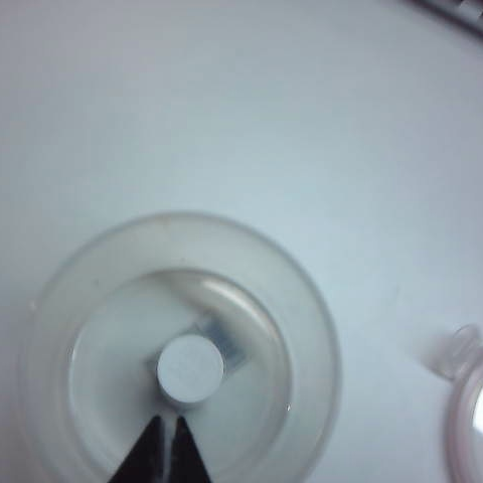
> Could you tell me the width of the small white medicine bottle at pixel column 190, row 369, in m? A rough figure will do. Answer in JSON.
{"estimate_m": 0.03}
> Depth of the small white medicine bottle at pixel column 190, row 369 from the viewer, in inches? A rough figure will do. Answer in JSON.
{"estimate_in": 9}
